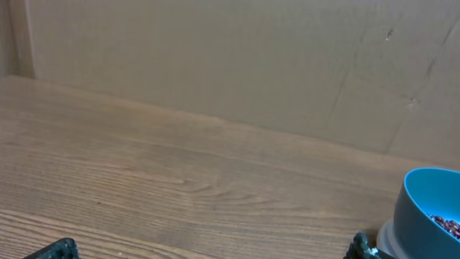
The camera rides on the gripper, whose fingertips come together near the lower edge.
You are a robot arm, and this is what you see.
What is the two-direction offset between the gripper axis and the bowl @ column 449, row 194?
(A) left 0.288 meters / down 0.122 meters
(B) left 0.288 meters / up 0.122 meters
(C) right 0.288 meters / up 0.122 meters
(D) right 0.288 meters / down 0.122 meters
D
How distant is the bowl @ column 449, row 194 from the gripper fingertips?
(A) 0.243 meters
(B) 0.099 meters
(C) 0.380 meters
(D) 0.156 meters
C
